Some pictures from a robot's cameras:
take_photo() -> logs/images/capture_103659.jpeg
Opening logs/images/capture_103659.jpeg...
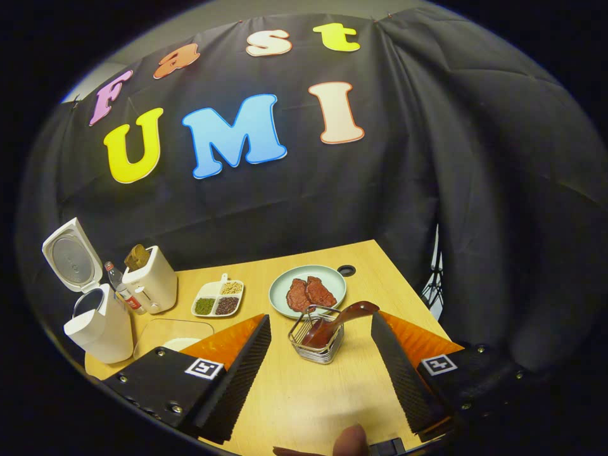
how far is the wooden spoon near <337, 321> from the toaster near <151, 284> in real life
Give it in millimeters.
521 mm
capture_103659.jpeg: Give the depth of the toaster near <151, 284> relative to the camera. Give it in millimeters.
443 mm
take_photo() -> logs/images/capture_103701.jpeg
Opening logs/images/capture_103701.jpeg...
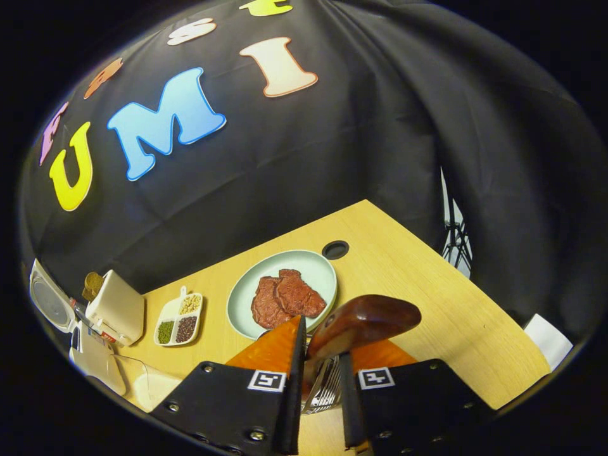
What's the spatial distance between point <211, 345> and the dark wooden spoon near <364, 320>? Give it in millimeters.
342 mm
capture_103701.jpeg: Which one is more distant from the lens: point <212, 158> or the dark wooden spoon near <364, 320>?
point <212, 158>
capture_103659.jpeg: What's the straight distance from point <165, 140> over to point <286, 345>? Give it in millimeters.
846 mm
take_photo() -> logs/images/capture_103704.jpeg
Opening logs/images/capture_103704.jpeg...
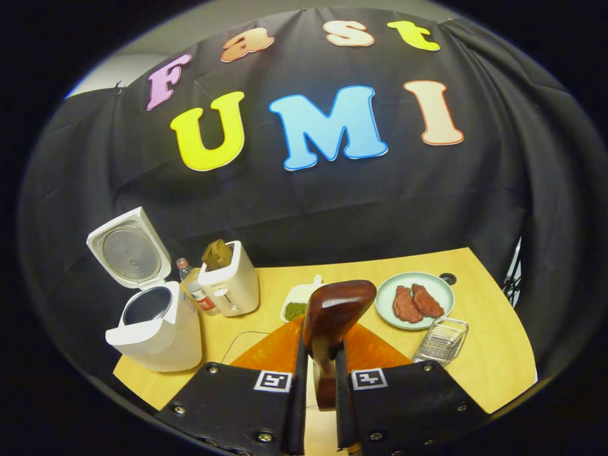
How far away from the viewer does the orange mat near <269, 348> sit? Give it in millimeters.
89 mm
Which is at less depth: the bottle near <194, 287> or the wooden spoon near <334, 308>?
the wooden spoon
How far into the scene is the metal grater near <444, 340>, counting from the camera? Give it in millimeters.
254 mm
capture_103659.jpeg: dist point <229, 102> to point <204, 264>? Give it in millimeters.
738 mm
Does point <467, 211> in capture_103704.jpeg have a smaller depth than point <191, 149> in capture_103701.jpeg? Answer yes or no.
no
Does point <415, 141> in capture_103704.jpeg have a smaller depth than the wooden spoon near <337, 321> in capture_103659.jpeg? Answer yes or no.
no
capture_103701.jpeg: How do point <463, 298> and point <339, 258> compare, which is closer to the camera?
point <463, 298>
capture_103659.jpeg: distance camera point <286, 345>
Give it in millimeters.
363 mm
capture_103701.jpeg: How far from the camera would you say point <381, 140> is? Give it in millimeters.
507 mm
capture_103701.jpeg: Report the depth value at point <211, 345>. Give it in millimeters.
274 mm
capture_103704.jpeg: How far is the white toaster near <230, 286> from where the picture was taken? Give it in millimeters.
480 mm
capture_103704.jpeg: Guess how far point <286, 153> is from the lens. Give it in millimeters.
642 mm
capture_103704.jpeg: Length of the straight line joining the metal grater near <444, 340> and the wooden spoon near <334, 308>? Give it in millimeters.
363 mm
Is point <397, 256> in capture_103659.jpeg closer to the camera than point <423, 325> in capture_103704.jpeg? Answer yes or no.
no
